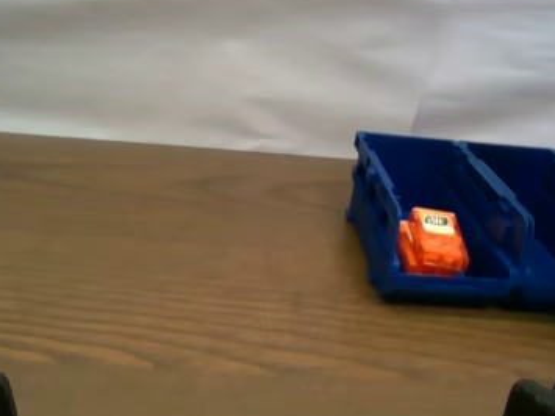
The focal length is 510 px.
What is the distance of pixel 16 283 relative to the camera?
0.365 meters

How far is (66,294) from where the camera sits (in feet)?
1.187

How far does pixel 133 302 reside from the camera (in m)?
0.364

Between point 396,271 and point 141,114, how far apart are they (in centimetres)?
36.7

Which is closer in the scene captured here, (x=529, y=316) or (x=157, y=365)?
(x=157, y=365)

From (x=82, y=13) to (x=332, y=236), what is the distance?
356 mm

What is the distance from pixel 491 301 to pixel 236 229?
22.2cm

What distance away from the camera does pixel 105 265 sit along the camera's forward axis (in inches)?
15.65

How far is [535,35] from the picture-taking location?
57.0cm

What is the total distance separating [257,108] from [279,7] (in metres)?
0.113

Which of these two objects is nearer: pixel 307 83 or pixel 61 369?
pixel 61 369

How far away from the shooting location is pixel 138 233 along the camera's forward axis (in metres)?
0.442

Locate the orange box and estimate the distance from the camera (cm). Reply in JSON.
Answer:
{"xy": [432, 241], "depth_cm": 39.9}

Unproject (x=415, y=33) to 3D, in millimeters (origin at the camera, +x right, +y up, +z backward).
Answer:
(148, 188, -562)

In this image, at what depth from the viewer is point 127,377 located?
304 mm

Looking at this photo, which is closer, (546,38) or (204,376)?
(204,376)

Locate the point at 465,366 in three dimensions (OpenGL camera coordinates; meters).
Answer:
(0.126, -0.108, -0.347)

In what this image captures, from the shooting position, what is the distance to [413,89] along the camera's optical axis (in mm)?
591
